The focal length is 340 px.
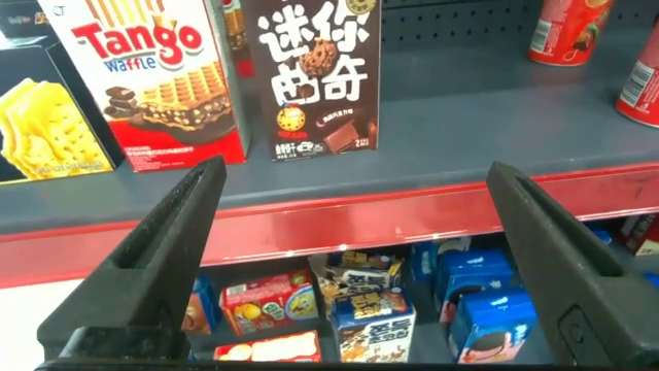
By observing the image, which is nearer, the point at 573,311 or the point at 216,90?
the point at 573,311

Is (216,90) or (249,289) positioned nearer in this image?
(216,90)

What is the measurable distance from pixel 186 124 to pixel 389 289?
34.0 centimetres

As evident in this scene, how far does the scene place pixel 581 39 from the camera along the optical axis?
1.269ft

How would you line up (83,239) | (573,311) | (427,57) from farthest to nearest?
(427,57)
(83,239)
(573,311)

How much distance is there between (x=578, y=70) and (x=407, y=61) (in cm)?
20.0

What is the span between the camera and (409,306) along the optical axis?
441 mm

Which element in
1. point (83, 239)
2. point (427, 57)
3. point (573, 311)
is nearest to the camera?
point (573, 311)

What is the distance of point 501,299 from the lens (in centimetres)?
46.8

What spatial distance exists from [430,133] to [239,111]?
170 millimetres

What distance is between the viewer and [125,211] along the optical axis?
0.248 meters

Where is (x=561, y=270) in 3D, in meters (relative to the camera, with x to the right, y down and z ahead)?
(0.059, 0.020, 0.084)

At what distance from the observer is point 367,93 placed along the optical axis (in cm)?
25.7

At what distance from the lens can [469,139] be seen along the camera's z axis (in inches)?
11.79

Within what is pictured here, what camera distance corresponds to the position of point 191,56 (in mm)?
231

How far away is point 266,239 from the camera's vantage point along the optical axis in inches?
9.80

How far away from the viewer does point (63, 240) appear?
0.232 m

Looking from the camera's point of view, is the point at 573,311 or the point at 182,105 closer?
the point at 573,311

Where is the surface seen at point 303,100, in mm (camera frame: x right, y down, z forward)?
(-19, -68, 253)

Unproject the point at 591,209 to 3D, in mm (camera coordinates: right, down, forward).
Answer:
(208, 15, 266)

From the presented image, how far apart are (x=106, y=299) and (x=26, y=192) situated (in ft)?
0.944

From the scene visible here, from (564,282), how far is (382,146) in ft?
0.727

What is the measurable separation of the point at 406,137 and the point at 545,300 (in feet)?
0.752
